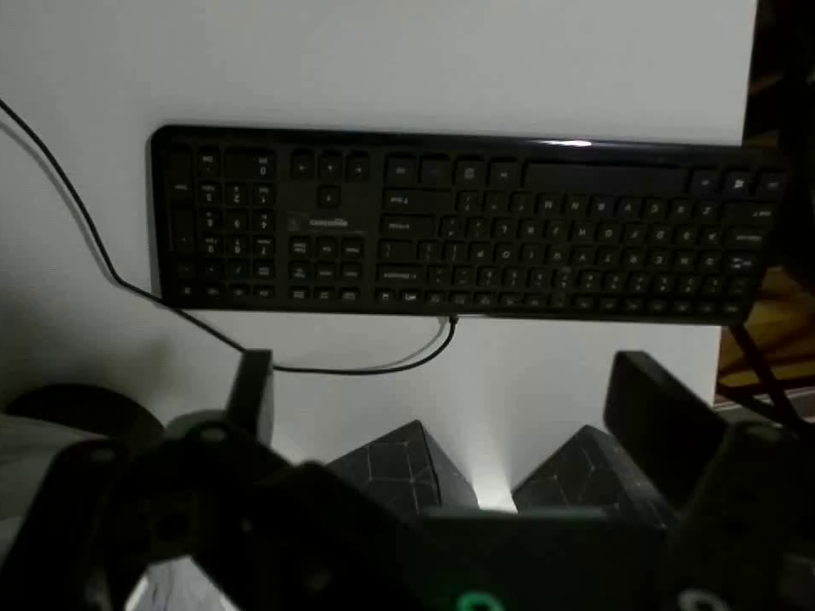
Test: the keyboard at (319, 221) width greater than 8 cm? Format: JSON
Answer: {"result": true}
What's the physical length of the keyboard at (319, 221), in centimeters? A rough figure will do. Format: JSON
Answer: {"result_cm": 44}
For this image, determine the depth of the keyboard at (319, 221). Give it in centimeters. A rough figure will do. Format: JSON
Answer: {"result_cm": 44}
